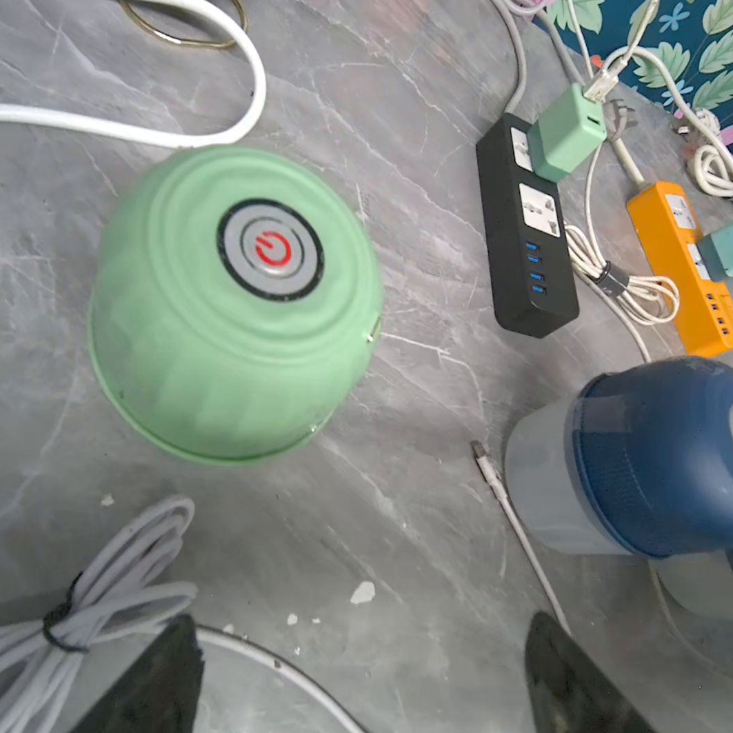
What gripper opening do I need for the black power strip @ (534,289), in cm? 5.8 centimetres
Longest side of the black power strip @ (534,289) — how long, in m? 0.163 metres
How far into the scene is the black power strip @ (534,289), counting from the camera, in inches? 11.9 inches
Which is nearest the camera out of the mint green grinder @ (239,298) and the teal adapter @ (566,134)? the mint green grinder
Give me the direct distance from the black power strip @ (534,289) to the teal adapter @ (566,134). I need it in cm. 10.8 centimetres
